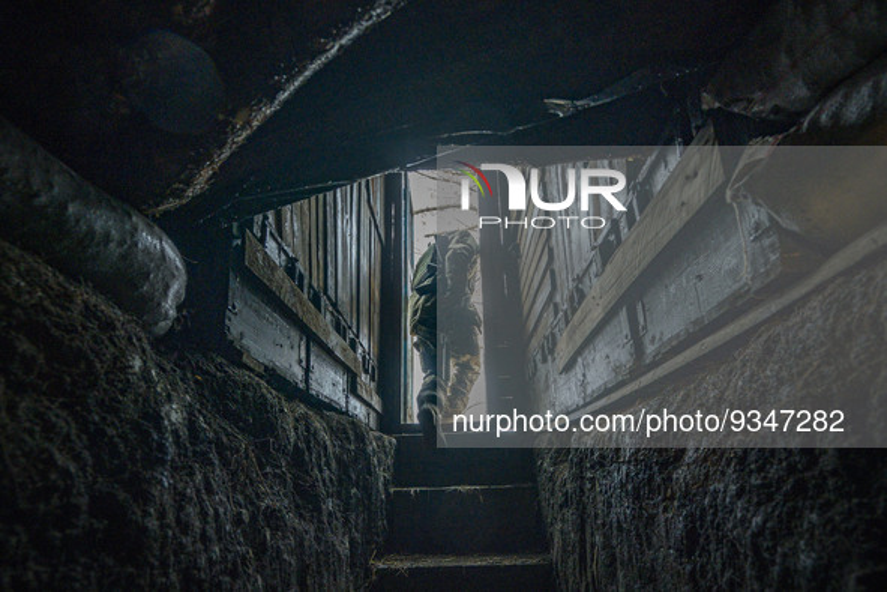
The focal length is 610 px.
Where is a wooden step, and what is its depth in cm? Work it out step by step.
Position in the image: (466, 520)
Opposite edges: (389, 520), (541, 519)
Apparent span = sqrt((541 - 389)^2 + (520 - 519)^2) = 152 px
Physical span ≈ 71.4 cm
Distance from the camera = focal length * physical span / apparent span = 610 * 71.4 / 152 = 286.5 cm
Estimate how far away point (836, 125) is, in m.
1.076
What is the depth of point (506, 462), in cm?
328.1
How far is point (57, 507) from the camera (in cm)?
98.7
